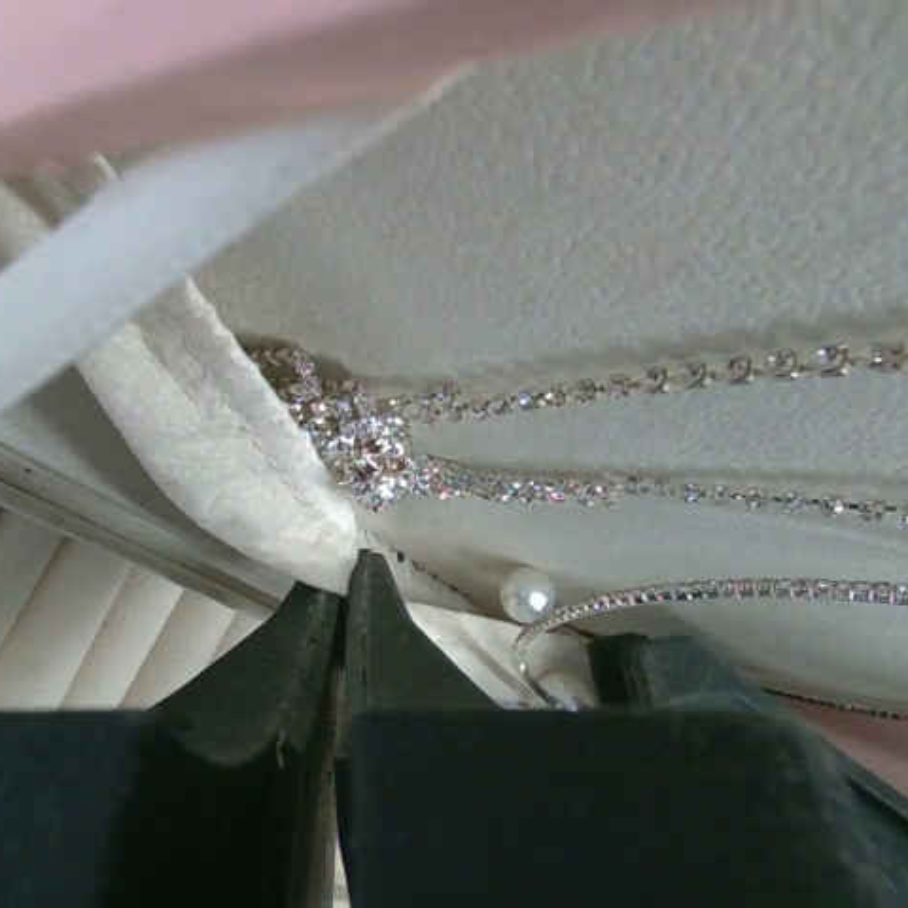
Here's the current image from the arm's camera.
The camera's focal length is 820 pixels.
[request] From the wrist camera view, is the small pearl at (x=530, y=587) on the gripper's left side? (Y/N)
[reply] N
